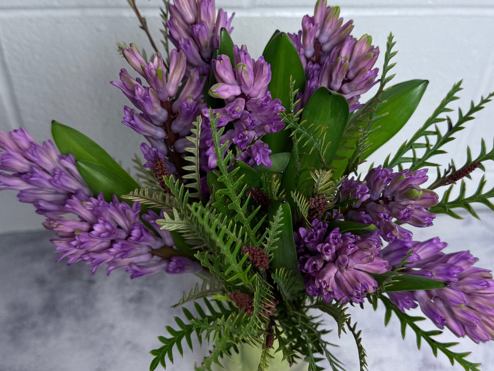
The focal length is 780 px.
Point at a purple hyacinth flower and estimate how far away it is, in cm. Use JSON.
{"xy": [115, 238], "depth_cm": 49.1}
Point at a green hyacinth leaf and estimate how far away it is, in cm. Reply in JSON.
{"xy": [282, 82], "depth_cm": 48.8}
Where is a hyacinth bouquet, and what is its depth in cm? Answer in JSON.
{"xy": [275, 199], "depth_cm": 47.4}
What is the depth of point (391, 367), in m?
0.74
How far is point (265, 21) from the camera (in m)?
0.68
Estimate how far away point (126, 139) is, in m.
0.77
